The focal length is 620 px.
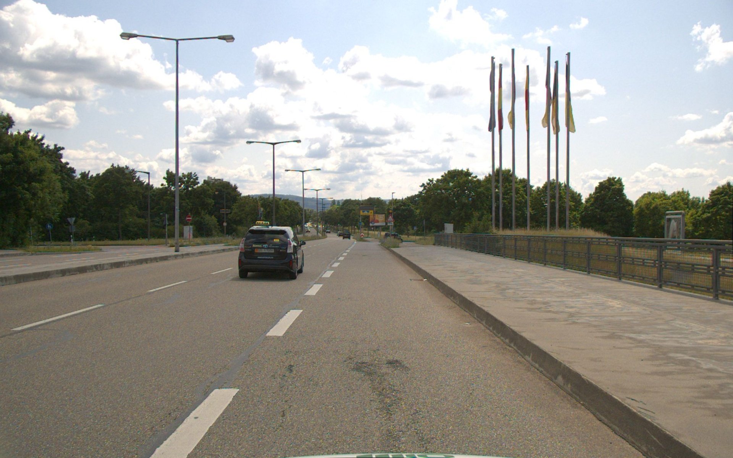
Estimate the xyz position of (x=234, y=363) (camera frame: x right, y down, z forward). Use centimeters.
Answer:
(-153, 146, 685)

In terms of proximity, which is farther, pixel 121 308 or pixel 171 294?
pixel 171 294

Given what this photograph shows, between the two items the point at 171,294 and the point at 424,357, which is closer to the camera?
the point at 424,357

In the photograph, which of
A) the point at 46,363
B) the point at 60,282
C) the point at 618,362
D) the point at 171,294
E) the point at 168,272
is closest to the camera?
the point at 618,362

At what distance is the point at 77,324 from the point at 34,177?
40314 millimetres

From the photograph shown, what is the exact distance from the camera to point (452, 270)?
1954 centimetres

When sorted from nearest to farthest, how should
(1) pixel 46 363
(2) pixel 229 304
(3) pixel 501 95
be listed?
(1) pixel 46 363, (2) pixel 229 304, (3) pixel 501 95

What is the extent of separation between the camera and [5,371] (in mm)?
6118

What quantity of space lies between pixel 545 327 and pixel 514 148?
59.7 meters

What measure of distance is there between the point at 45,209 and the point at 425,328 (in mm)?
47512

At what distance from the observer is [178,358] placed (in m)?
6.92

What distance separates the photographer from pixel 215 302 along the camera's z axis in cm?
1220

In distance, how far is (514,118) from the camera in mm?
66818

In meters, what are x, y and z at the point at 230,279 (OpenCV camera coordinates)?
(-4.04, 1.47, 17.52)

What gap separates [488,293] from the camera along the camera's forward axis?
12.5 m

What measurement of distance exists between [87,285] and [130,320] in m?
5.81

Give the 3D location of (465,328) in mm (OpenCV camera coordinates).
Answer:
(1436, 1520, 9523)

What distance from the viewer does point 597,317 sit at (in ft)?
29.6

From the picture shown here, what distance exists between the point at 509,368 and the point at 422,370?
3.35 feet

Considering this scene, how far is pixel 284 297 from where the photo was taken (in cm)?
1337

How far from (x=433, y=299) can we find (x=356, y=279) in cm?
546

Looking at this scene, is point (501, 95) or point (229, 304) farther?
point (501, 95)

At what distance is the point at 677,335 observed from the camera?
751cm
